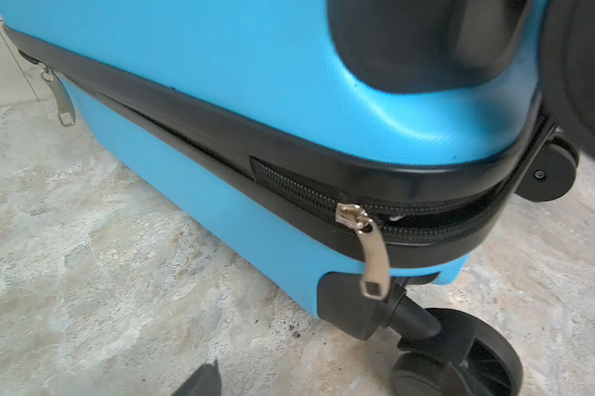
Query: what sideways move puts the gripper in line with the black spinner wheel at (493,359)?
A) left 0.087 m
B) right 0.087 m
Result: B
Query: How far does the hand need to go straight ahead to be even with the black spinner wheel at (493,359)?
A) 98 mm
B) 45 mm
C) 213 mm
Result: B
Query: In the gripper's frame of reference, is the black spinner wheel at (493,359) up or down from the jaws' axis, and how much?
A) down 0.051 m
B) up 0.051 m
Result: A
